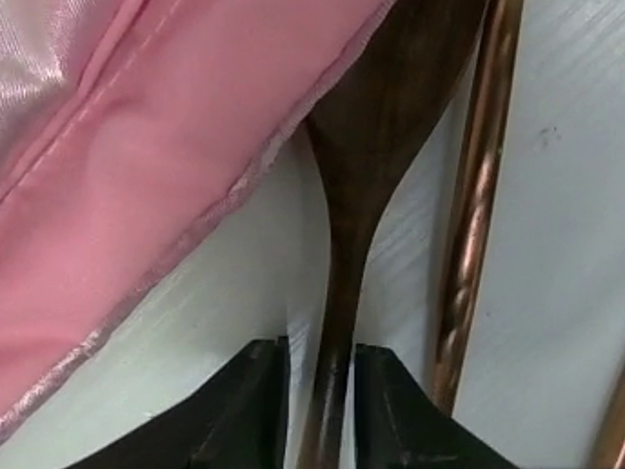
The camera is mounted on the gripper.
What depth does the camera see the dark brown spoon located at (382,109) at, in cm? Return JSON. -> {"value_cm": 12.3}
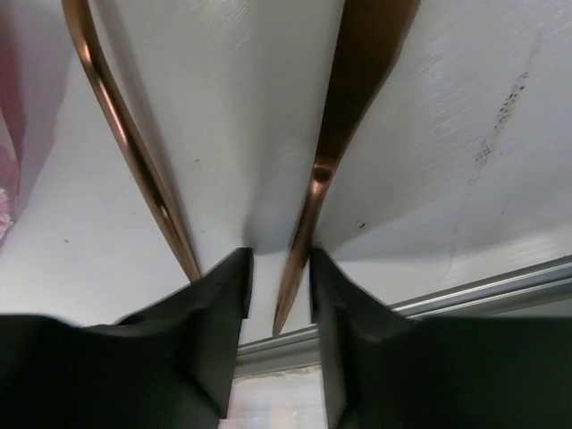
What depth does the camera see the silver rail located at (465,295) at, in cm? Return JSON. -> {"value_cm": 15.9}
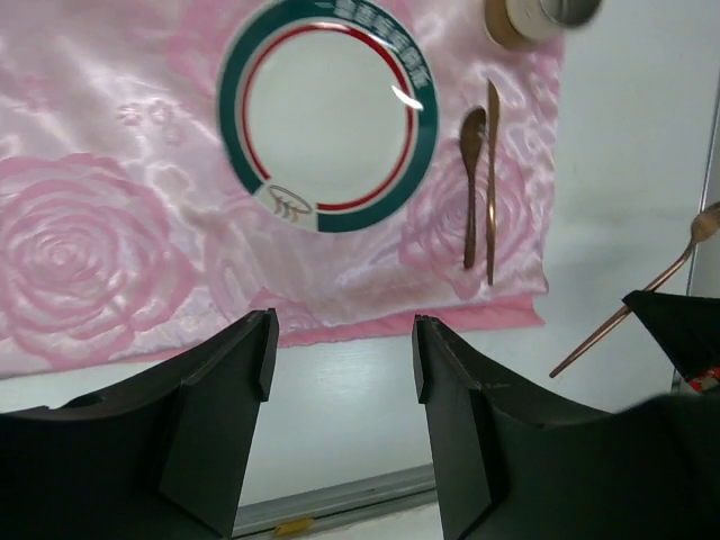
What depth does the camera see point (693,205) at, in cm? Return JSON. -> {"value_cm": 59.6}
